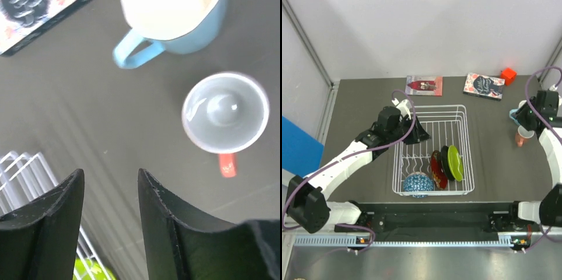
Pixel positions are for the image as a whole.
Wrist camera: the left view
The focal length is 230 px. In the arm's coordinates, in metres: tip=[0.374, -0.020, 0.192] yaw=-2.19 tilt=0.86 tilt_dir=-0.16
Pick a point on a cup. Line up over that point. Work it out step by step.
Cup: pixel (224, 114)
Going straight down, the gripper lands at: (173, 142)
Offset right in the image ≈ 0.062 m
Offset up in the image ≈ 0.038 m
Image right, in the arm's axes = (cos(yaw), sin(yaw)) = (cos(-2.19), sin(-2.19)) = (-0.580, -0.814)
Image up, in the arm's axes = (-sin(yaw), cos(yaw)) = (0.814, -0.580)
Move = offset right · image right + offset up · image up = 0.062 · (-0.580, -0.814) + 0.038 · (0.814, -0.580) = (-0.005, -0.073) m
Target = tip + move = (0.374, -0.020) + (-0.005, -0.073) = (0.369, -0.093) m
Length of the move = √((-0.005)² + (-0.073)²) = 0.073 m
Lined up already (within 0.02 m)? 0.073 ≥ 0.02, so no
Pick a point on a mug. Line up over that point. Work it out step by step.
Mug: pixel (175, 17)
Going straight down, the gripper lands at: (173, 142)
Offset right in the image ≈ 0.024 m
Offset up in the image ≈ 0.114 m
Image right, in the arm's axes = (cos(yaw), sin(yaw)) = (cos(-2.19), sin(-2.19)) = (-0.580, -0.814)
Image up, in the arm's axes = (-sin(yaw), cos(yaw)) = (0.814, -0.580)
Move = offset right · image right + offset up · image up = 0.024 · (-0.580, -0.814) + 0.114 · (0.814, -0.580) = (0.079, -0.086) m
Target = tip + move = (0.374, -0.020) + (0.079, -0.086) = (0.453, -0.106) m
Length of the move = √(0.079² + (-0.086)²) = 0.117 m
Lined up already (within 0.02 m)? 0.117 ≥ 0.02, so no
